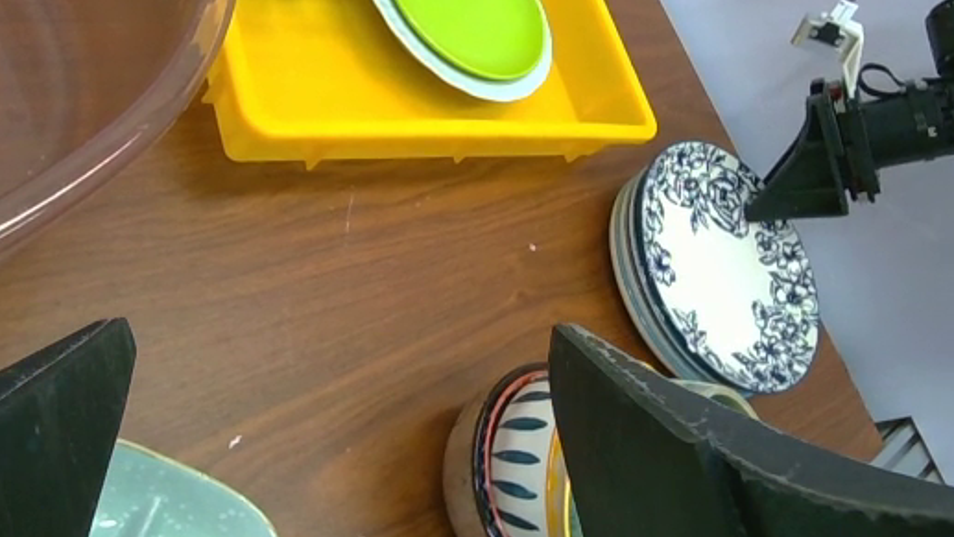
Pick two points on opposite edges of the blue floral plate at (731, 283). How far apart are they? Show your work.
True size ≈ 21.2 cm
Edges: (668, 150), (787, 388)
Size in pixels = √((787 - 668)² + (388 - 150)²) = 266 px
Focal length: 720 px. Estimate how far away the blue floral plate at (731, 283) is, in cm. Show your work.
Distance from the camera = focal length · true size / size in pixels = 720 · 21.2 / 266 = 57.4 cm
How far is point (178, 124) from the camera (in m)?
0.42
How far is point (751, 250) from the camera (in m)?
0.63
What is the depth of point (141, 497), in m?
0.32
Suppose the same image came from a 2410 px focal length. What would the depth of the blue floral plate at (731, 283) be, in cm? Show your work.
Distance from the camera = focal length · true size / size in pixels = 2410 · 21.2 / 266 = 192.1 cm
